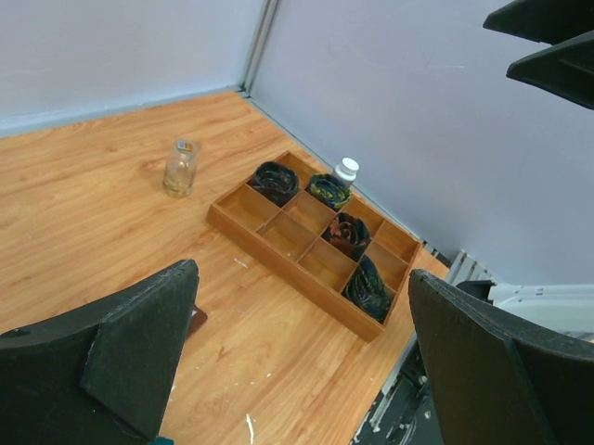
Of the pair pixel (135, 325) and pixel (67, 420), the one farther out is pixel (135, 325).
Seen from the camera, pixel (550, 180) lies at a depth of 0.710 metres.
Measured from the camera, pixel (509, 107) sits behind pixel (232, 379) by 0.226 metres.
